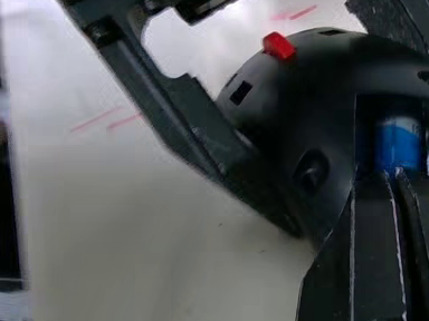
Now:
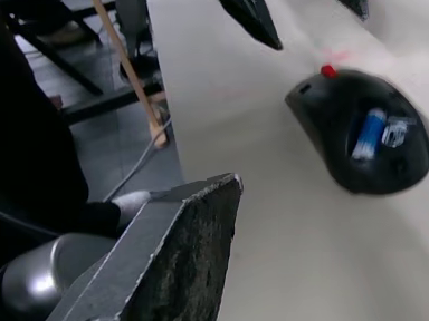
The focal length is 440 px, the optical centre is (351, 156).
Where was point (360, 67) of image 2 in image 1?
[339, 25]
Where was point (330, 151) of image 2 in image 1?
[318, 225]
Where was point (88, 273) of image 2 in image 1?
on the gripper
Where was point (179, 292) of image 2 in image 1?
on the gripper
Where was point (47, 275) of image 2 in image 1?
out of view
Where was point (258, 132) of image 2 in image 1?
[173, 186]
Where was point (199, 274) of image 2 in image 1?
on the gripper
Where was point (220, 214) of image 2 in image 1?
on the gripper
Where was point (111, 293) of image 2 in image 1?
on the gripper
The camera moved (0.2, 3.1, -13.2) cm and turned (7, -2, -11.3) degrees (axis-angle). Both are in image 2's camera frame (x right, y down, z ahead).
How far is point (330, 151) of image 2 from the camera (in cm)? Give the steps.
Same point in image 1: (318, 225)
Lens distortion: small
Without the rotation = (318, 225) rotated by (-7, 2, 11.3) degrees = (314, 274)
Shift in y = 274 - 151 = 123 px
Pixels from centre = 274 - 156 = 118 px
Depth = (focal length * move down - pixels from centre * move ahead) / shift = (440 * 3.1 - 118 * (-13.2)) / 123 = (1364 - (-1557.6)) / 123 = 2921.6 / 123 = 23.8 cm
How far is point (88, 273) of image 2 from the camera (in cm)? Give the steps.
Same point in image 1: it moves with the camera, so can't triangulate
Depth ~ 6.1 cm
